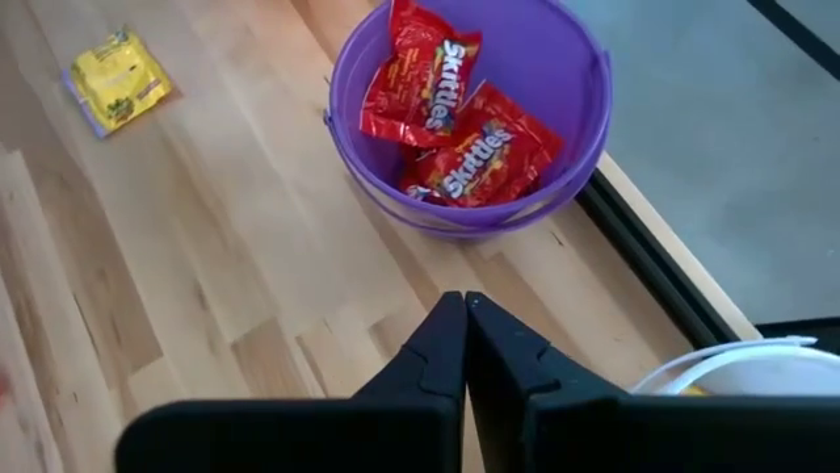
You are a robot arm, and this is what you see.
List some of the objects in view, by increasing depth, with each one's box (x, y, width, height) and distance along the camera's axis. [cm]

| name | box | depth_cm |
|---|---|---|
| white bucket | [631, 336, 209, 59] | 18.8 |
| purple bucket | [324, 0, 288, 238] | 25.9 |
| red Skittles bag | [360, 0, 122, 147] | 26.4 |
| red Skittles bag | [400, 83, 163, 125] | 27.4 |
| yellow candy packet | [63, 26, 109, 112] | 36.5 |

